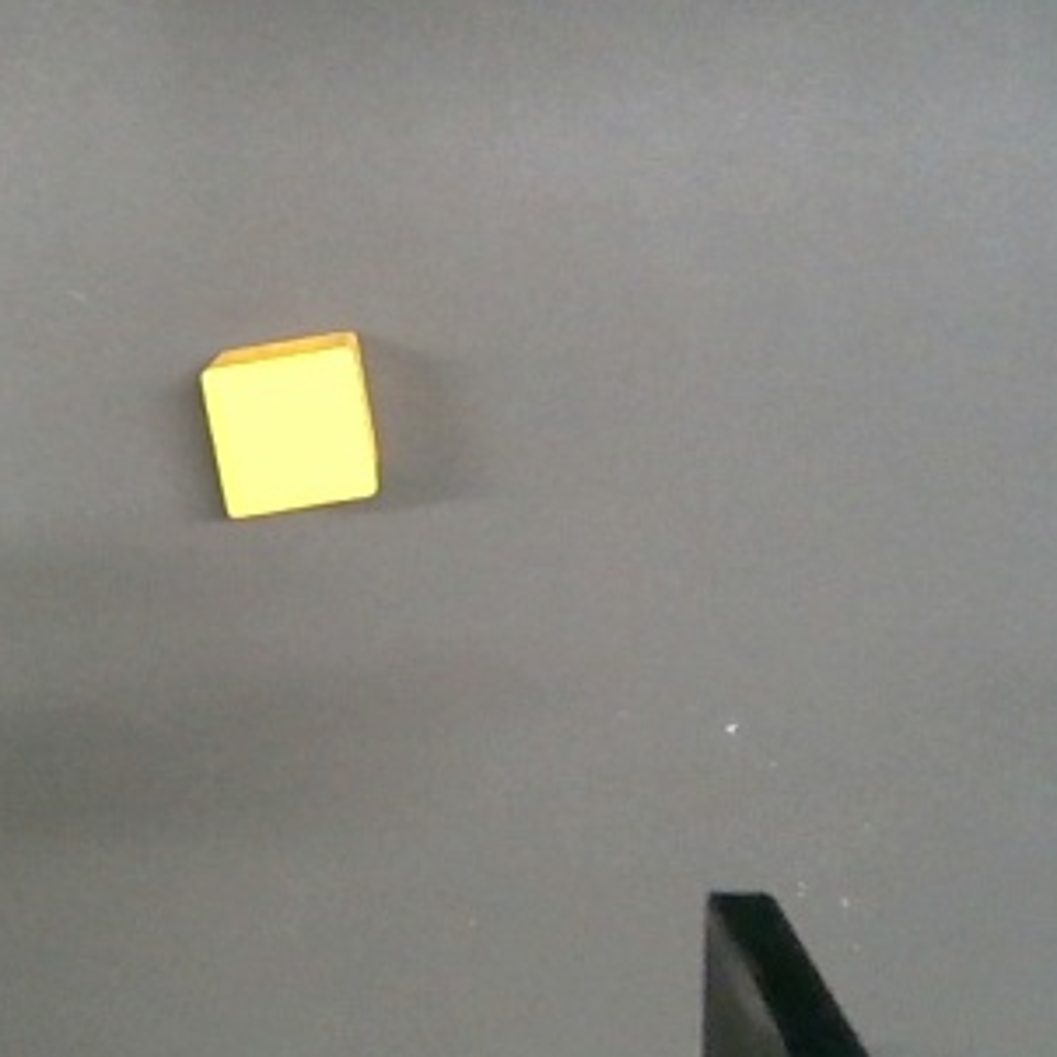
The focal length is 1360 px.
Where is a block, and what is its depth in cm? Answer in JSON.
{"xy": [285, 404], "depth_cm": 43.5}
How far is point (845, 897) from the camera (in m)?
0.525
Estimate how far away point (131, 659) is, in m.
0.507
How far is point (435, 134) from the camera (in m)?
0.470
